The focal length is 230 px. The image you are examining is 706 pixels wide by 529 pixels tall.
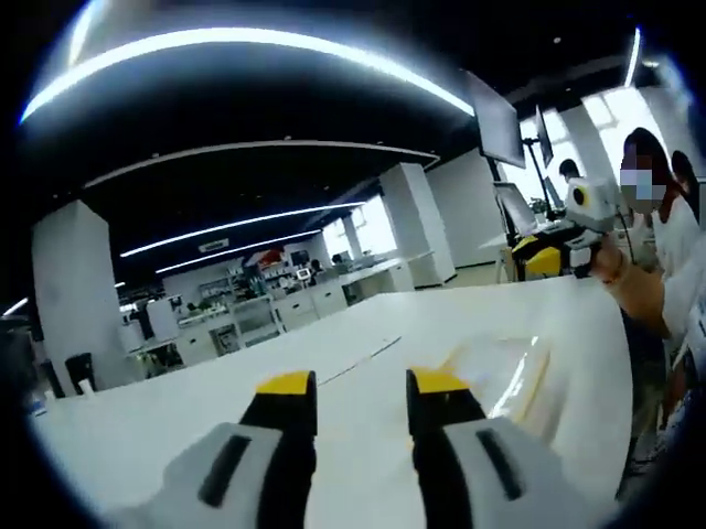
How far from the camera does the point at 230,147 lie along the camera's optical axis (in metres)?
2.113

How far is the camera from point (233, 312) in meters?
1.963

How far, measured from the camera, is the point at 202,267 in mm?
4885

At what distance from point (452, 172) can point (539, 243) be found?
5236 mm

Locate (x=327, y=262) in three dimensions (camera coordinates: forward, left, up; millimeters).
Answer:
(5720, 765, 15)

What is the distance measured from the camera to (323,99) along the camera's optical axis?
211.3cm

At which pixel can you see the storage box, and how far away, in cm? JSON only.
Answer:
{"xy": [519, 368], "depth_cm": 29.3}

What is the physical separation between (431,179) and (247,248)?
4.724m

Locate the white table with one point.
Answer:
(166, 408)

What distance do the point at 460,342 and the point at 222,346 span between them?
2430mm

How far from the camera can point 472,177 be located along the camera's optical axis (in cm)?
434.0

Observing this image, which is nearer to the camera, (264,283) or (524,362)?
(524,362)

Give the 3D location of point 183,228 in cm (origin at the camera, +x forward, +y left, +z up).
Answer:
(353.2, 336.5, 67.1)

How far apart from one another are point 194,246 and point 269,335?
3.782 m

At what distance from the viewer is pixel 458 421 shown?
6.0cm

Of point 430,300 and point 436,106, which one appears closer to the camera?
point 430,300

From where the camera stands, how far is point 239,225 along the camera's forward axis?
14.589ft

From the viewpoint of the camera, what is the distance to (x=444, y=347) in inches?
19.17
